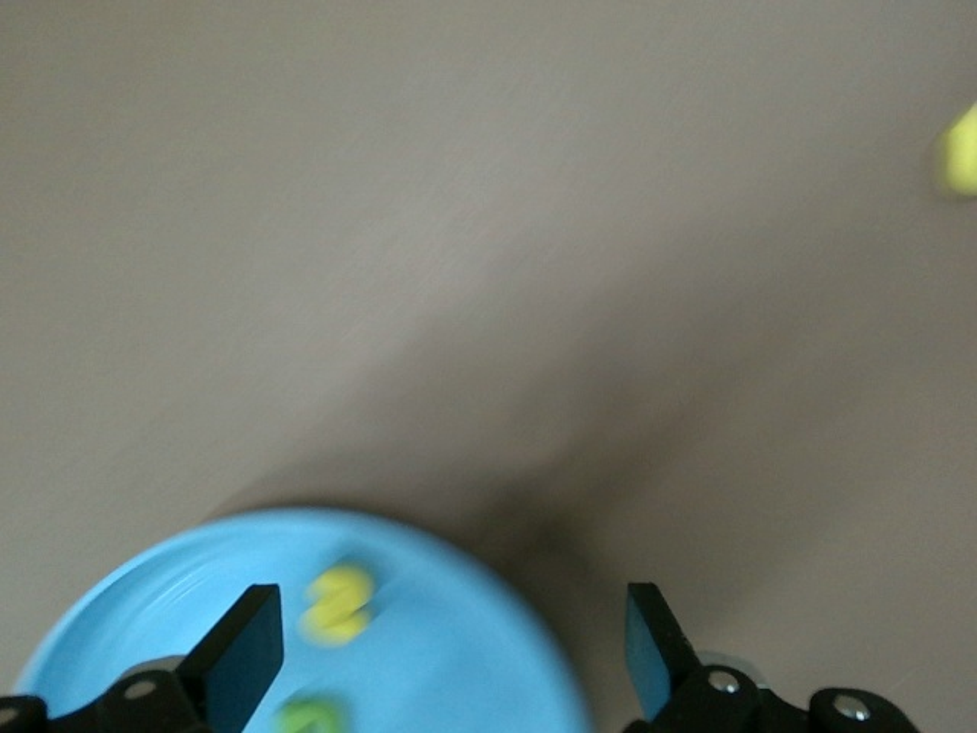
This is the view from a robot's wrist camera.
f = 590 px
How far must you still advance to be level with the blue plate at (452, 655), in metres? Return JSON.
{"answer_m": 0.047}

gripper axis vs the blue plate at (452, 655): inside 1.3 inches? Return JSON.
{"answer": false}

